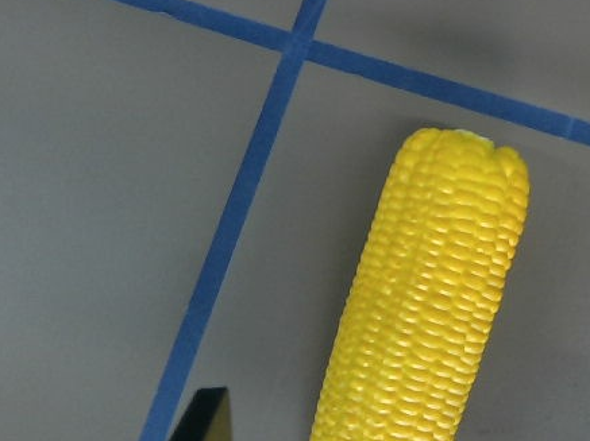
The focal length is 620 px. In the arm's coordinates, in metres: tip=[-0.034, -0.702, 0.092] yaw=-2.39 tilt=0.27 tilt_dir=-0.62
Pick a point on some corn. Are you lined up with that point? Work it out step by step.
Corn: at (424, 298)
Where the gripper would land: (413, 377)
Error right in the image ~ 0.005 m
Error up in the image ~ 0.024 m
Image right, in the arm's axes = (cos(yaw), sin(yaw)) = (cos(-2.39), sin(-2.39)) = (-0.731, -0.683)
Image up, in the arm's axes = (-sin(yaw), cos(yaw)) = (0.683, -0.731)
Move = error right * image right + error up * image up = 0.005 * (-0.731, -0.683) + 0.024 * (0.683, -0.731) = (0.013, -0.021) m
New position = tip + move = (-0.034, -0.702) + (0.013, -0.021) = (-0.021, -0.723) m
Distance to move = sqrt(0.013**2 + (-0.021)**2) = 0.025 m
Lined up (within 0.02 m)? 0.025 >= 0.02, so no
